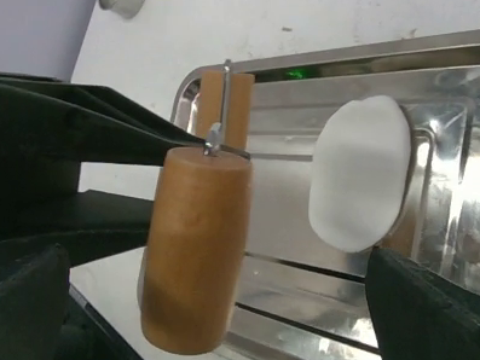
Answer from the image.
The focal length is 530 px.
Query: Which word wrongly describes where the wooden rolling pin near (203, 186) is relative to the white dough, left or right?
Result: right
Query: Viewed from the camera, which direction does the white dough move if it trades places with the wooden rolling pin: right or left?
Result: left
